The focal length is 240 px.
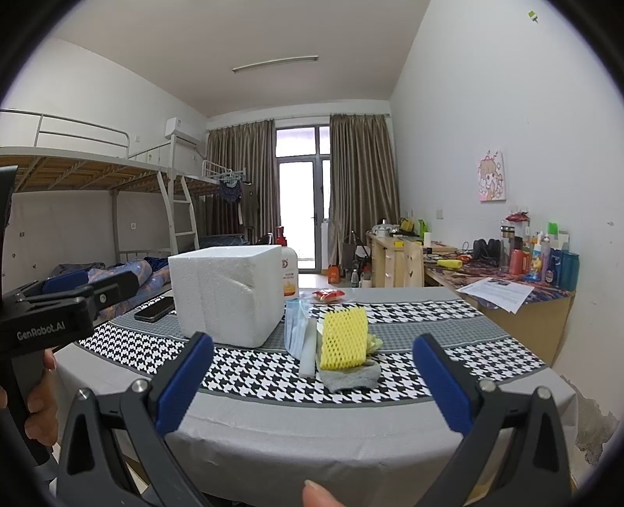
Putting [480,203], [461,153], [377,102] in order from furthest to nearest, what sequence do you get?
[377,102]
[461,153]
[480,203]

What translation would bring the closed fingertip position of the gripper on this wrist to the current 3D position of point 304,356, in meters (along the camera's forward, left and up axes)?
(0.214, 0.014, -0.100)

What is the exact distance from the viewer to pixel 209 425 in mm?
210

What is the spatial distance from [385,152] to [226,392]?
4.083 m

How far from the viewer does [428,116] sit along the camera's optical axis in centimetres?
192.7

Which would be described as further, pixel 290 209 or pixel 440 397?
pixel 290 209

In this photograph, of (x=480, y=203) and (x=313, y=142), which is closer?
(x=480, y=203)

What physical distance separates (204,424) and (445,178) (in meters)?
2.321

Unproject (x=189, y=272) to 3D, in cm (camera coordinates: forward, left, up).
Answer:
(38.1, 21.6, -1.1)

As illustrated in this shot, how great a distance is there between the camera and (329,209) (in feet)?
12.704

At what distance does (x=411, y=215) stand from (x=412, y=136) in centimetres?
107.8

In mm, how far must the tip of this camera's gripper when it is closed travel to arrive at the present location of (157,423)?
93

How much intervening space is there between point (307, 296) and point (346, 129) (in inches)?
148.29

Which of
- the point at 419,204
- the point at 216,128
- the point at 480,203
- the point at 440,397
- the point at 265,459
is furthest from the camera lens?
the point at 216,128

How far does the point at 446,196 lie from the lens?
1865mm

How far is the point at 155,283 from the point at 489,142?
8.689 feet

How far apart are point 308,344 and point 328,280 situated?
126.54 inches

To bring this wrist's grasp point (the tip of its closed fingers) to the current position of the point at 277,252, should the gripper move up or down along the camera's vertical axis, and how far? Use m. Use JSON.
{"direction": "up", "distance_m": 0.066}

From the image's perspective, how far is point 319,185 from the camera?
3946mm

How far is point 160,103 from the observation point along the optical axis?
7.911ft

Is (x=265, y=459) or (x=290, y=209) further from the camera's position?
(x=290, y=209)

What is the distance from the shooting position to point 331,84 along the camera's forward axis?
3002mm

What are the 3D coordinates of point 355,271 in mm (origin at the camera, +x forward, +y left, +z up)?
(3125, -569, -77)

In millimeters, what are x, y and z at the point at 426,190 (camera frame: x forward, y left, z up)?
(2381, -1273, 845)

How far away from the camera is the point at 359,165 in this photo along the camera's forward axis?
142.87 inches

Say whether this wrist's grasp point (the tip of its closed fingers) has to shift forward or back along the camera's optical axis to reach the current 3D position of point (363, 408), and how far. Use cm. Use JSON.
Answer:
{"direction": "forward", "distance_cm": 11.7}

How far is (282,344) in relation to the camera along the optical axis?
1.355ft
